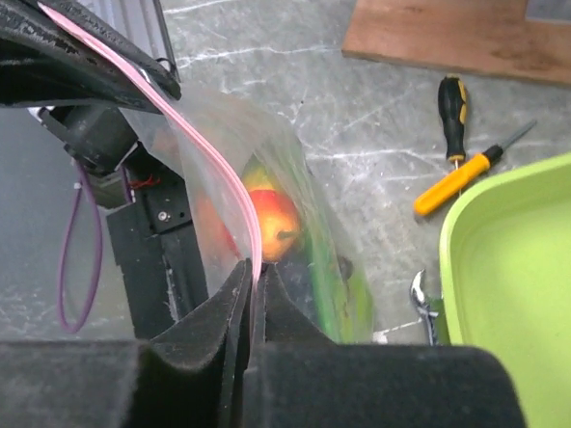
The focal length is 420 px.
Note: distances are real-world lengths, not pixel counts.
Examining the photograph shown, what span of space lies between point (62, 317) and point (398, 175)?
0.420 metres

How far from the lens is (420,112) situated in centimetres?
43.8

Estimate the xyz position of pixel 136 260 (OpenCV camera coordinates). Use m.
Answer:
(-0.173, 0.054, 0.479)

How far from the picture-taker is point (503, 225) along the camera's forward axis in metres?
0.386

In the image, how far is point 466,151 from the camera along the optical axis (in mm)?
416

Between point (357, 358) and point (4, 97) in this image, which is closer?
point (357, 358)

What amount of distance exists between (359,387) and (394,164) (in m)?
0.421

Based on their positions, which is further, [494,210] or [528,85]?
[528,85]

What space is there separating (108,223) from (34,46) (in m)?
0.411

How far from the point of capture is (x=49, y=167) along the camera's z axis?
546 mm

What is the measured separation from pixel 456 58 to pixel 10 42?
41.2cm

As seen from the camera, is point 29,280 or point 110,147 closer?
point 110,147

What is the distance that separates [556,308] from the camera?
1.195 feet

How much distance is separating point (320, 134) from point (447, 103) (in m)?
0.130

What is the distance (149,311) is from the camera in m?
0.460

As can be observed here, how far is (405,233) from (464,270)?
63 mm

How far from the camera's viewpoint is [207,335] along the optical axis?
8.0 centimetres

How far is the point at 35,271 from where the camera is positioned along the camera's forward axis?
516 millimetres

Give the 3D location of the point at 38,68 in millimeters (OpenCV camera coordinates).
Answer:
(-84, -49, 139)

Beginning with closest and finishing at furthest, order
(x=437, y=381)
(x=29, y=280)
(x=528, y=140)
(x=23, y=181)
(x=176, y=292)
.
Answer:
(x=437, y=381) < (x=528, y=140) < (x=176, y=292) < (x=29, y=280) < (x=23, y=181)

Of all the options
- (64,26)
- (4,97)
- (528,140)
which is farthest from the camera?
(528,140)

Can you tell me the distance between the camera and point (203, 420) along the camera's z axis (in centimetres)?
5.4

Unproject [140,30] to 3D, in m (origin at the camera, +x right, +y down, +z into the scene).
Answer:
(-0.192, -0.243, 0.547)
